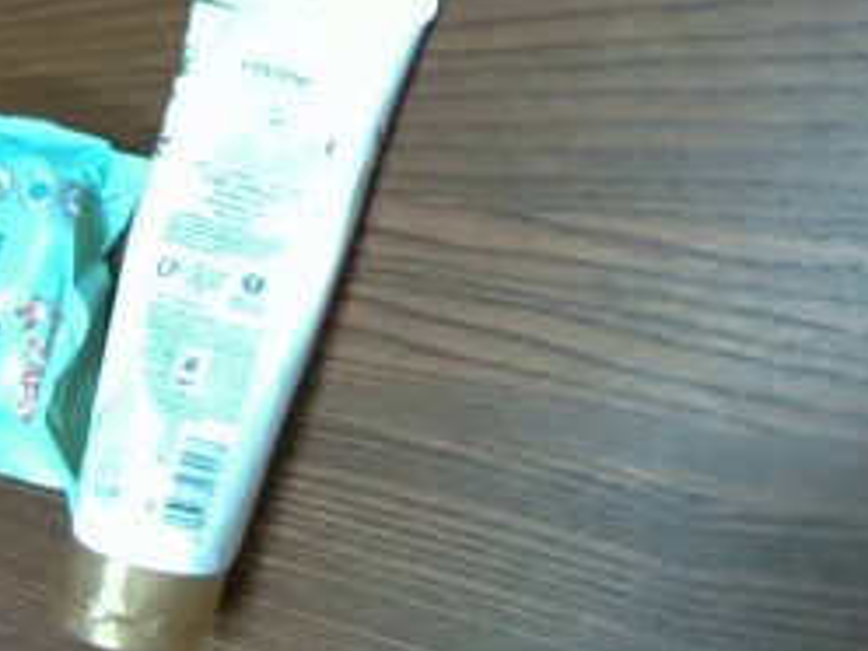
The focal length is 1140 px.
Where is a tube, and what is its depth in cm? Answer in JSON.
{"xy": [309, 26], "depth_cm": 34.8}
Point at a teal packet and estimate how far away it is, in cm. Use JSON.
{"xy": [43, 180], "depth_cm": 37.0}
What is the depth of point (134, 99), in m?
0.40
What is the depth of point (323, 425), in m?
0.35
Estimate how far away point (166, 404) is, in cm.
32.8
